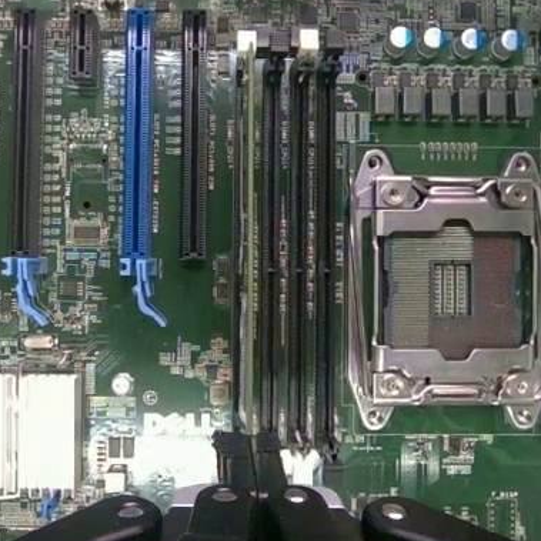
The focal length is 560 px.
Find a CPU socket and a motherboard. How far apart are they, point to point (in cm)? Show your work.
CPU socket: at (456, 320), depth ~ 20.7 cm
Motherboard: at (269, 163), depth ~ 21.0 cm
Difference in the image plane ~ 9.0 cm
Depth difference = 21.0 - 20.7 = 0.3 cm
Distance = sqrt(difference in the image plane**2 + depth difference**2) = sqrt(9.0**2 + 0.3**2) = 9.0 cm
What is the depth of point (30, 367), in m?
0.207
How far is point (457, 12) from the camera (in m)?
0.214
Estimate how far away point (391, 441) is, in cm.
20.8
